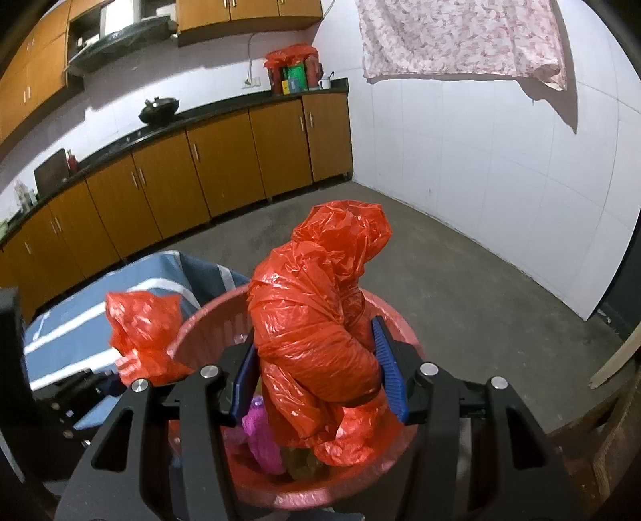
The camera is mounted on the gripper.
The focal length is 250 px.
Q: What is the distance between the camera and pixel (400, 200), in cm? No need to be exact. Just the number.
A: 159
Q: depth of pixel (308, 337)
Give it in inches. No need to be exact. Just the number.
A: 3
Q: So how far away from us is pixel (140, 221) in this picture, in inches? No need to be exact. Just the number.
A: 51
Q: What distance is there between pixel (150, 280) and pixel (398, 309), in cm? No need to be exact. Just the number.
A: 80
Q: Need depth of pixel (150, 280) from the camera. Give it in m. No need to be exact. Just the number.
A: 0.36
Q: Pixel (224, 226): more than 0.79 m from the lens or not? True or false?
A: true
